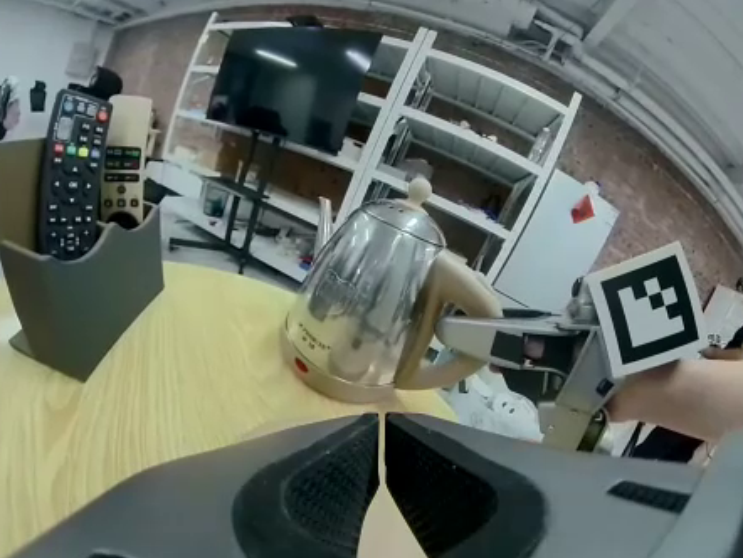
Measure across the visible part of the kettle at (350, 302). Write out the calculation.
Actual size ≈ 18.8 cm
Edge pixels: (285, 320), (472, 271)
Apparent size = √((472 − 285)² + (320 − 271)²) = 193 px
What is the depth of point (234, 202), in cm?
162.5
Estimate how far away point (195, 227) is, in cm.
197.2
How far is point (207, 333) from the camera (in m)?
0.235
